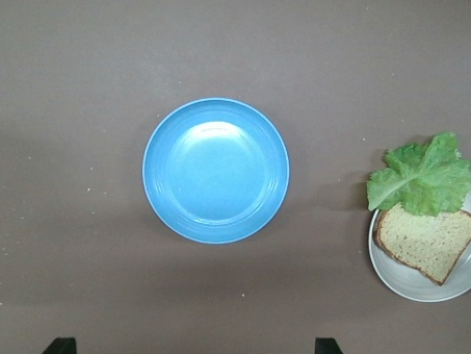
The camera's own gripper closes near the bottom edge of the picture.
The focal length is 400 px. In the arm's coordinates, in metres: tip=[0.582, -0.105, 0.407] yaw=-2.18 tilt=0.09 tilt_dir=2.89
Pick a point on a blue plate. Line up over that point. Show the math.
Blue plate: pixel (215, 159)
Spot straight below the gripper: (205, 186)
Gap right in the image ≈ 0.014 m
Gap up in the image ≈ 0.037 m
Image right, in the arm's axes = (cos(yaw), sin(yaw)) = (cos(-2.18), sin(-2.18)) = (-0.572, -0.820)
Image up, in the arm's axes = (-sin(yaw), cos(yaw)) = (0.820, -0.572)
Move = gap right × image right + gap up × image up = 0.014 × (-0.572, -0.820) + 0.037 × (0.820, -0.572) = (0.022, -0.033) m
Goal = tip + move = (0.582, -0.105) + (0.022, -0.033) = (0.604, -0.138) m
Length of the move = √(0.022² + (-0.033)²) = 0.040 m
Lined up to begin with (within 0.02 m)? 0.040 ≥ 0.02, so no
